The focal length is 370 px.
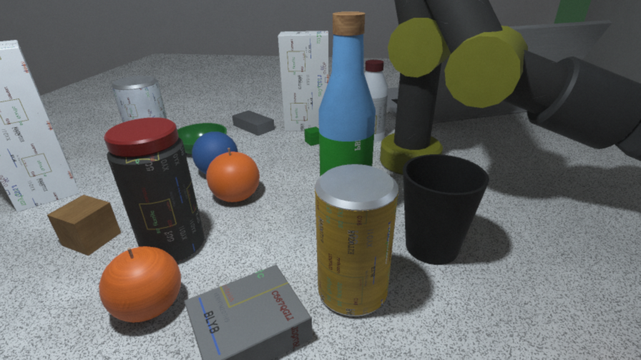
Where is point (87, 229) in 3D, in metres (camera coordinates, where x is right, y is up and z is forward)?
(-0.251, -0.054, 0.393)

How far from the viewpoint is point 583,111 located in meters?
0.356

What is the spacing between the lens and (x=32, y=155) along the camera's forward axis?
461 mm

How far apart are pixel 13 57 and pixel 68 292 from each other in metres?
0.274

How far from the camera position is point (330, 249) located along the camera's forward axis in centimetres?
29.2

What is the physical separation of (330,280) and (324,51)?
1.412ft

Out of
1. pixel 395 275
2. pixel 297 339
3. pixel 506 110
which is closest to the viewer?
pixel 297 339

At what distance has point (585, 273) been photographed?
0.365m

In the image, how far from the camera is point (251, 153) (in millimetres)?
610

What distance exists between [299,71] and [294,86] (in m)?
0.028

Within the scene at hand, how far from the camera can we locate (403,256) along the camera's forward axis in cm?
39.0

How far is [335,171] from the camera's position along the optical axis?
303 millimetres

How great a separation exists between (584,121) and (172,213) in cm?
41.5

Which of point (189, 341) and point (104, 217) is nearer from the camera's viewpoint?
point (189, 341)

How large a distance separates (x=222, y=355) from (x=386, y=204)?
0.162 metres

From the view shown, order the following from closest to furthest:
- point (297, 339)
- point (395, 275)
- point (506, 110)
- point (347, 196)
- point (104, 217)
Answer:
point (347, 196) < point (297, 339) < point (395, 275) < point (104, 217) < point (506, 110)

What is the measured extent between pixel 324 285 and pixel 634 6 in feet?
3.348

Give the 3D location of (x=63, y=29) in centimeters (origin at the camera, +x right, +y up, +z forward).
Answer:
(-156.4, 91.5, 222.1)

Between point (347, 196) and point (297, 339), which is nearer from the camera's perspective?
point (347, 196)

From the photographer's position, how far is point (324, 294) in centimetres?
32.6

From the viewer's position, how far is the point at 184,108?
81.5cm

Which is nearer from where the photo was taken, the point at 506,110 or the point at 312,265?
the point at 312,265

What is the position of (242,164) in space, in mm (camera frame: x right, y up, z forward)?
(-98, 19, 457)
